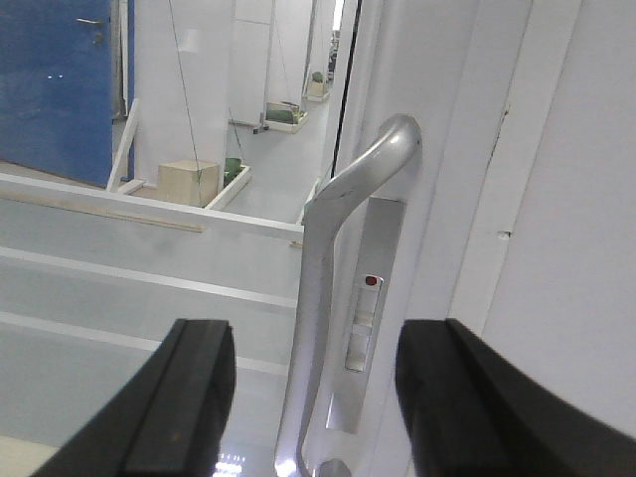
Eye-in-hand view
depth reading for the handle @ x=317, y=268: 32.7 cm
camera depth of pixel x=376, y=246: 37.0 cm
